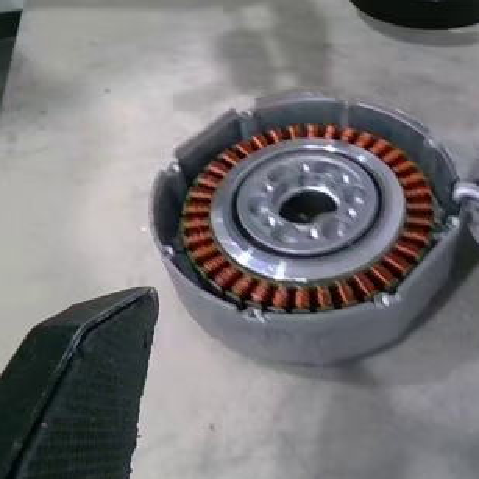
Looking at the round grey copper-ringed motor housing at 303,214, how wide is it, in meters? Format: JSON
Answer: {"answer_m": 0.091}
How far does the camera sit from the round grey copper-ringed motor housing at 303,214, in meters? Format: JSON
Answer: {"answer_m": 0.199}
